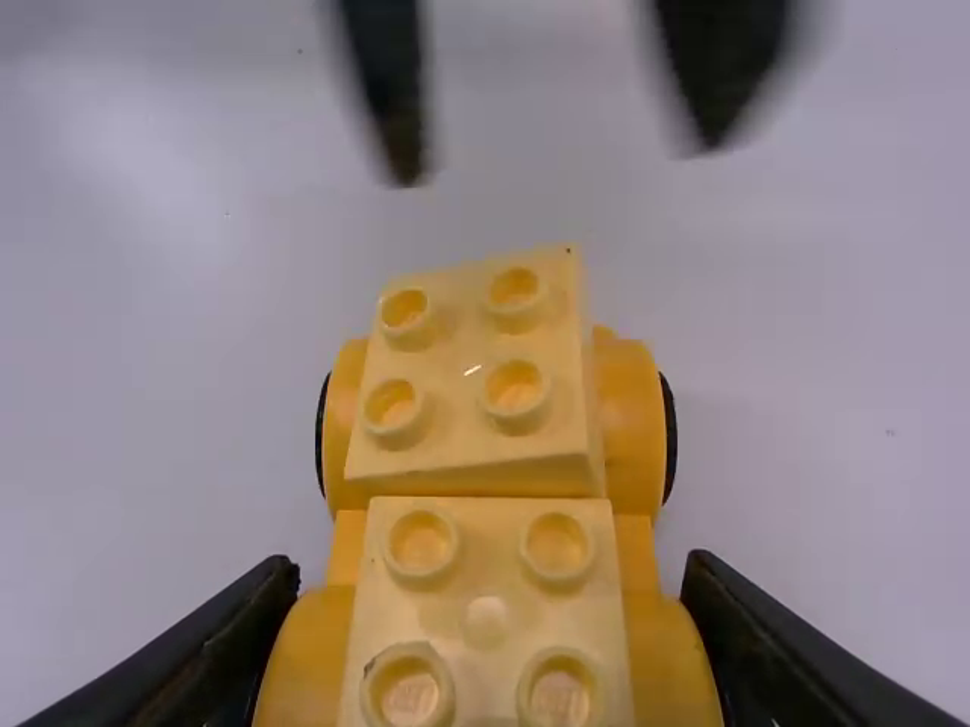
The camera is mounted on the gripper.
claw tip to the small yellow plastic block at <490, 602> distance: 1.0 inches.
